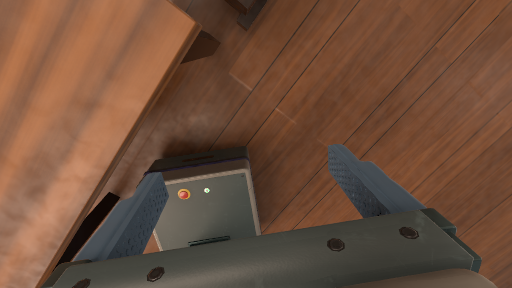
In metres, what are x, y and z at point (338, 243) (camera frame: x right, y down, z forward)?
(0.023, 0.028, 0.067)

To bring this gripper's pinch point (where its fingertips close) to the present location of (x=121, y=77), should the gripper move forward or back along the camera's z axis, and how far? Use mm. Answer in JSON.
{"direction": "forward", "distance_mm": 91}

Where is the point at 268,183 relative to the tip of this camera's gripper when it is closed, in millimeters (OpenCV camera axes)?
(71, 186, 1080)

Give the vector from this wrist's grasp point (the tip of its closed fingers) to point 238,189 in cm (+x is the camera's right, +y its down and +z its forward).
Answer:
(-6.3, 16.0, 77.9)

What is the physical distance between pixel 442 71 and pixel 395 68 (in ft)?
0.741

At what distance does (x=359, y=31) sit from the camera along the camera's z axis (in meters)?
1.001

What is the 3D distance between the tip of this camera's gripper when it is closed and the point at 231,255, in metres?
0.095

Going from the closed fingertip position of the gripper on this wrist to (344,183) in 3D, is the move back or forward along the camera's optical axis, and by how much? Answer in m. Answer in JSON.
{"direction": "back", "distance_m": 0.024}

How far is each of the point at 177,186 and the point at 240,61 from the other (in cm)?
57.0

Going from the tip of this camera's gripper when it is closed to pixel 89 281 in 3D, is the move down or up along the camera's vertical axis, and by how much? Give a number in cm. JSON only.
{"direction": "down", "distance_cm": 2.0}

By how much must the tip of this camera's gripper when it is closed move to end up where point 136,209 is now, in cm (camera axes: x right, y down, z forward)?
(-5.4, 1.4, -4.2)

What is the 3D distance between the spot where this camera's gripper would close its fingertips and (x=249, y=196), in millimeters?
818

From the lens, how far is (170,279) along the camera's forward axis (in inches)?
2.51

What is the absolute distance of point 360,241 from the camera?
6.7 centimetres

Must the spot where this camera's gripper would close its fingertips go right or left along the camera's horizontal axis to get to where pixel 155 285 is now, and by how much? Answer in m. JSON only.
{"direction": "left", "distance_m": 0.020}

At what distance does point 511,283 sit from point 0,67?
2716 millimetres

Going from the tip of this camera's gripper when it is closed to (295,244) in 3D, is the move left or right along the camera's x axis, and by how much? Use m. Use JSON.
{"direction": "right", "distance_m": 0.017}

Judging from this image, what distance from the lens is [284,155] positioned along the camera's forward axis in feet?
3.903

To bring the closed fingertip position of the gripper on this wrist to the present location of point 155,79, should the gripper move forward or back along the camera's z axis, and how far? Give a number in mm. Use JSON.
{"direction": "forward", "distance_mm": 94}

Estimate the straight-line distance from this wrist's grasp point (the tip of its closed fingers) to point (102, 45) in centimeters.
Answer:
20.5
